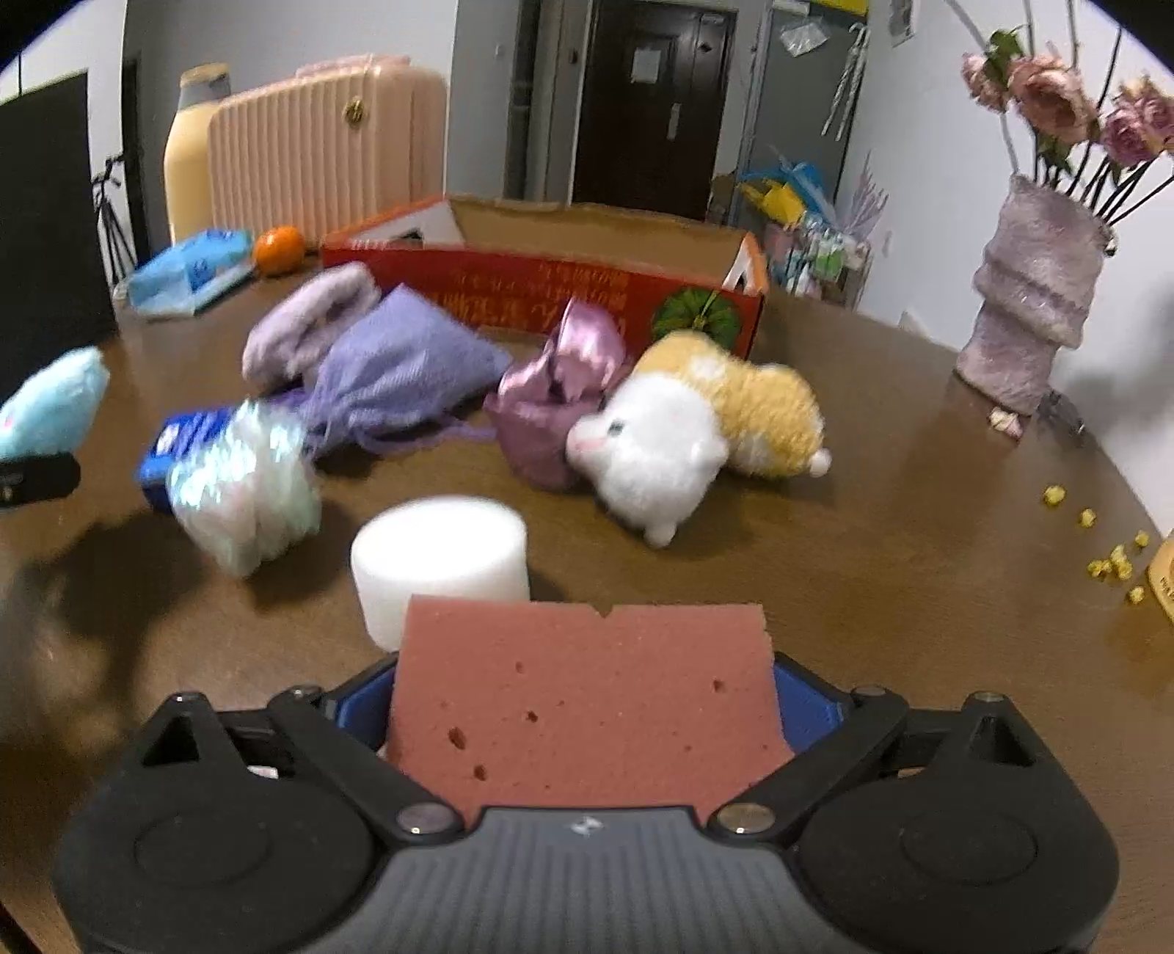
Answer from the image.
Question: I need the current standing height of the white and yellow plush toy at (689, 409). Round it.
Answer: 2 inches

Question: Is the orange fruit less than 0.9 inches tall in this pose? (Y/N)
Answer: N

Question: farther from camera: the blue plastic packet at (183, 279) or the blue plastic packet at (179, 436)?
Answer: the blue plastic packet at (183, 279)

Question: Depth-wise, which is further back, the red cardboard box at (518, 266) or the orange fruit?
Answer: the orange fruit

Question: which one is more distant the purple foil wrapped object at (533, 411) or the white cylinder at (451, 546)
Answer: the purple foil wrapped object

